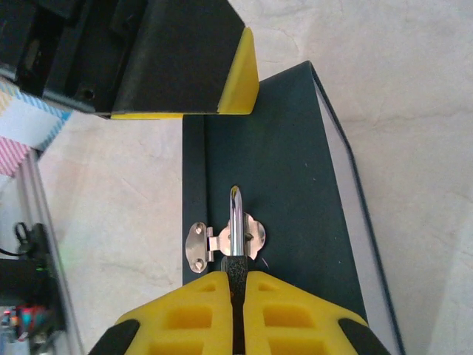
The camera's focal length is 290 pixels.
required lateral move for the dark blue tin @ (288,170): right
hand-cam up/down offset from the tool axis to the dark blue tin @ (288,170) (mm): 22 up
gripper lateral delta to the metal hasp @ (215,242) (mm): 9 to the left
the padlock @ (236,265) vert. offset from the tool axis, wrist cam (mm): 8 up
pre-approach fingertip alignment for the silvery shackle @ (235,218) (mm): 1 to the left / 13 up
